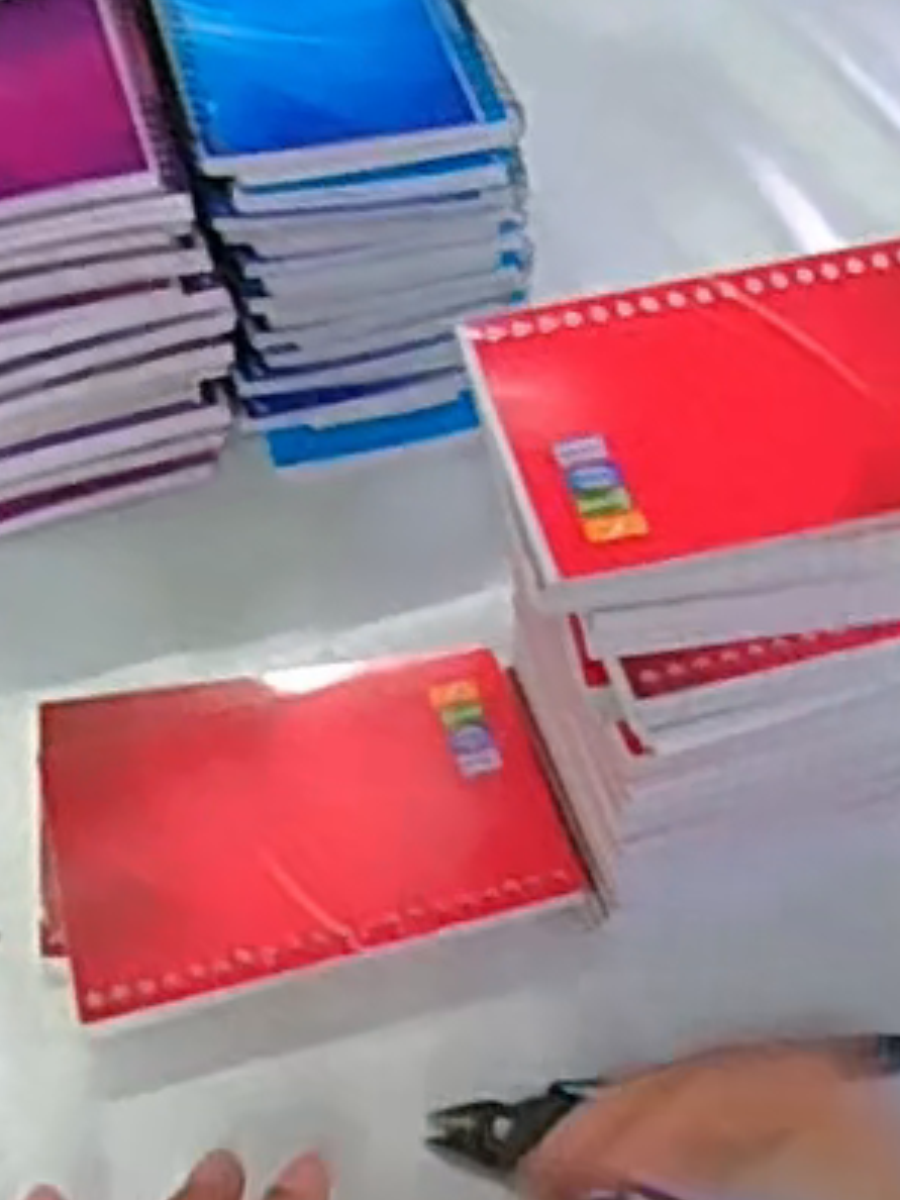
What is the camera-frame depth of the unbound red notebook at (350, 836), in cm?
47.5
